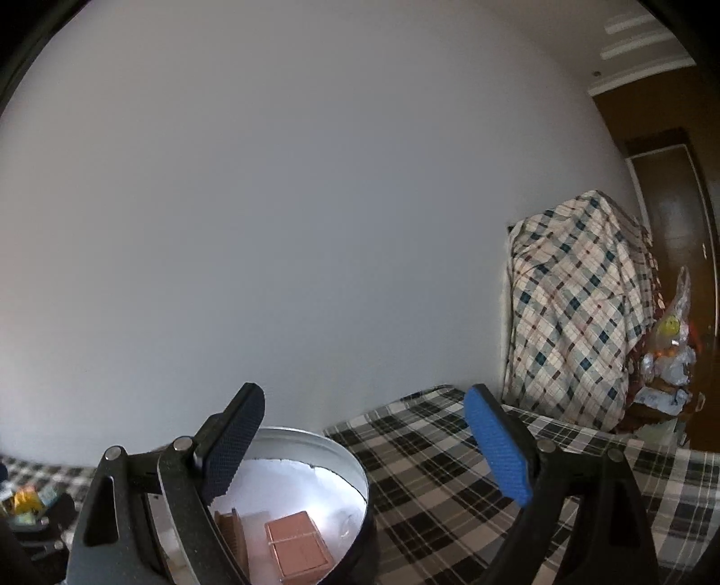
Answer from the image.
**Question:** How far apart are the tin at <314, 439> and the checked cloth at <575, 315> in real space, point to point?
**Answer:** 55.1 centimetres.

**Question:** How distant is the spot at <560, 220> from the spot at <234, 95>?
**Answer:** 71.1 centimetres.

**Question:** Is the tin at <314, 439> nearer than 54 centimetres to the camera or not? Yes or no?
**Answer:** Yes.

**Question:** distance camera the checked cloth at <575, 315>
**Answer:** 45.8 centimetres.

**Question:** Compute the depth of the spot at <560, 220> in camera coordinates.
**Answer:** 50.7 centimetres.

**Question:** Distance from camera to the spot at <368, 315> minus distance to the spot at <316, 452>: what is it?
**Answer:** 15.9 centimetres.

**Question:** How far does the camera sit from the spot at <402, 251>?
**Answer:** 44.5 centimetres.

